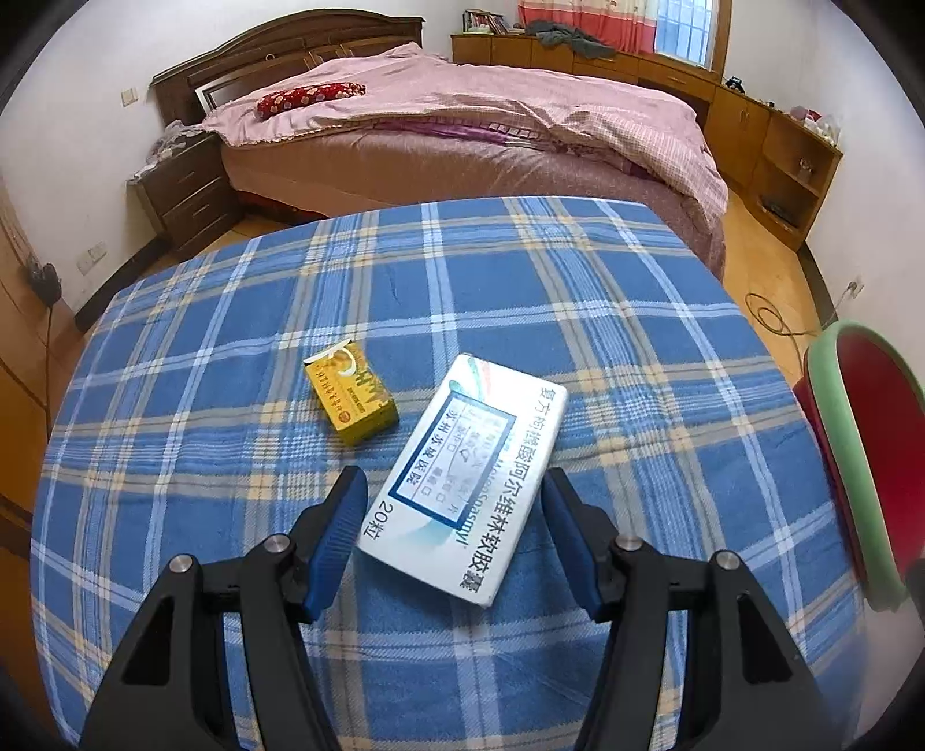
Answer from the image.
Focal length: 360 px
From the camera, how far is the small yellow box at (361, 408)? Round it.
Approx. 0.14 metres.
